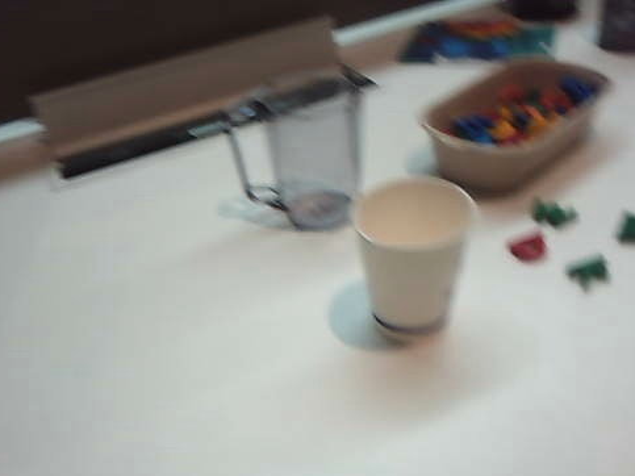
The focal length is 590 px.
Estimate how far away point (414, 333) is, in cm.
38.8
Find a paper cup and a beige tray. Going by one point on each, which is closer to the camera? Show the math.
Paper cup: at (414, 222), depth ≈ 39.7 cm
Beige tray: at (487, 167), depth ≈ 48.9 cm
Comparison: 39.7 < 48.9
Answer: paper cup
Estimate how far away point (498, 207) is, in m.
0.499
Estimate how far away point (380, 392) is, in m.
0.370
